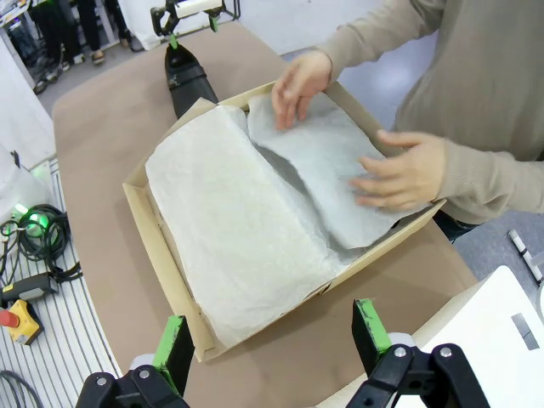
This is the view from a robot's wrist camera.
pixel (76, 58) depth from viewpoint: 199.9 centimeters
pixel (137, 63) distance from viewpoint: 77.4 centimeters
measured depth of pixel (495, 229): 115.9 centimeters
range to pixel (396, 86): 166.5 centimeters
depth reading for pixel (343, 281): 45.1 centimeters
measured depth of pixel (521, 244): 107.3 centimeters
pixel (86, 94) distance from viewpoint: 75.9 centimeters
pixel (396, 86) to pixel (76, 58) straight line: 244.9 centimeters
